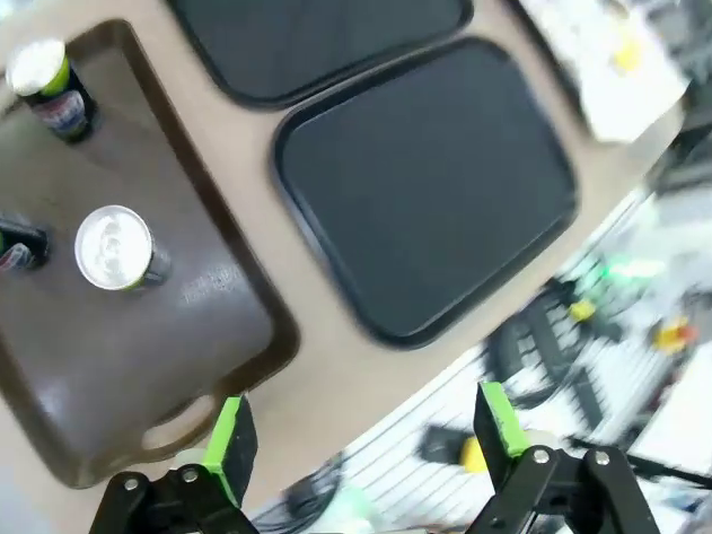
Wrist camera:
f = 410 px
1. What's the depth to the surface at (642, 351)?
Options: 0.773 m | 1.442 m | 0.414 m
0.773 m
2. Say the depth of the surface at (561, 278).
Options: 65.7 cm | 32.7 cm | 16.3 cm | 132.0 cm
65.7 cm
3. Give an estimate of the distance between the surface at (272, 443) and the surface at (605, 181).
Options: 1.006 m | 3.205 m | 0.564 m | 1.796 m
0.564 m
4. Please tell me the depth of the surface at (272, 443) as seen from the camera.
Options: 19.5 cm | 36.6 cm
36.6 cm
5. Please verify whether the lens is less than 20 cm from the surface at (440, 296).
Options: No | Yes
No
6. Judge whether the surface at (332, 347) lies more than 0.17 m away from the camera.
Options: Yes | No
Yes
